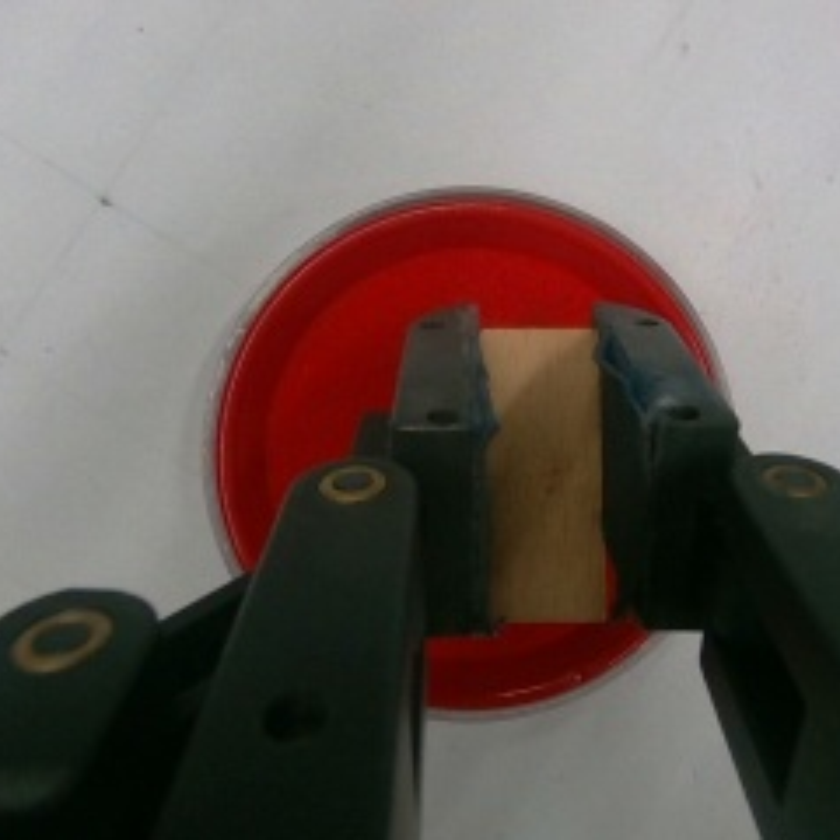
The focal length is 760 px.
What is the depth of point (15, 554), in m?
0.123
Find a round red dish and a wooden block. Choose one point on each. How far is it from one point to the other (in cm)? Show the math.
Round red dish: pixel (502, 253), depth ≈ 11.5 cm
Wooden block: pixel (537, 358), depth ≈ 9.5 cm
Offset in the image plane ≈ 1.8 cm
Depth offset = 11.5 − 9.5 = 2.0 cm
Total distance = √(offset in the image plane² + depth offset²) = √(1.8² + 2.0²) = 2.7 cm
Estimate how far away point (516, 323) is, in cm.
11.5
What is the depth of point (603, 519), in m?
0.091
